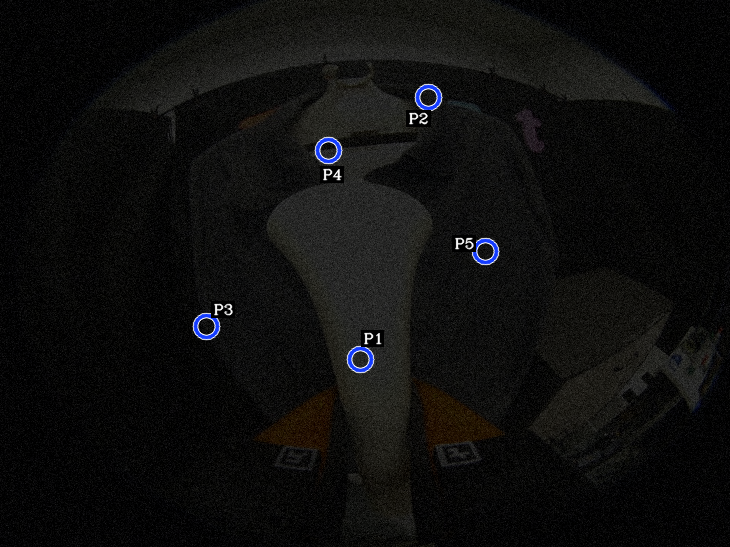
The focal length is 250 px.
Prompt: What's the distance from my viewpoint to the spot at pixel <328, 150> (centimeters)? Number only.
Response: 23.3

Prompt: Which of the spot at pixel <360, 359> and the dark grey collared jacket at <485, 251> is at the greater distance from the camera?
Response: dark grey collared jacket at <485, 251>

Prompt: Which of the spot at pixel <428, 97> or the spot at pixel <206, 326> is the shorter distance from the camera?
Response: spot at pixel <428, 97>

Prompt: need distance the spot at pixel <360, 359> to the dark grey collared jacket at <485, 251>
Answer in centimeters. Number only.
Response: 24.3

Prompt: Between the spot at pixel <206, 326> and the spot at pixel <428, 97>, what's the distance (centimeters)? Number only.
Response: 42.2

